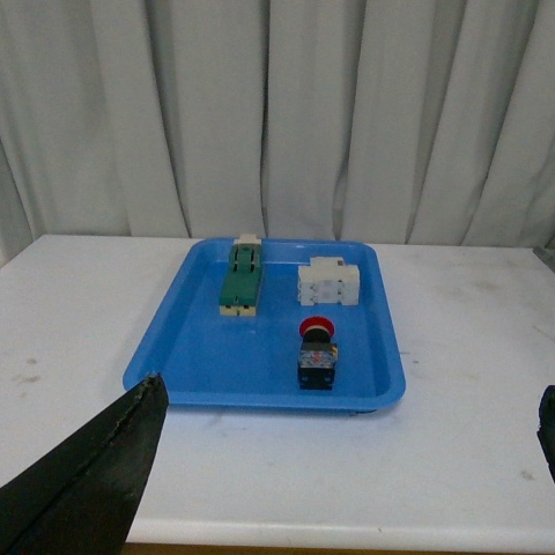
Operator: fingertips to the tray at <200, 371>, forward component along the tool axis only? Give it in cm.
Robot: 28.9 cm in the pointing direction.
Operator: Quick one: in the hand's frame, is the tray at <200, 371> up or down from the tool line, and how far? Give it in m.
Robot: You'd move 0.246 m down.
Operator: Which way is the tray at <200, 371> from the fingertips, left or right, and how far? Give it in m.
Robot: Best guess: 0.114 m to the left.
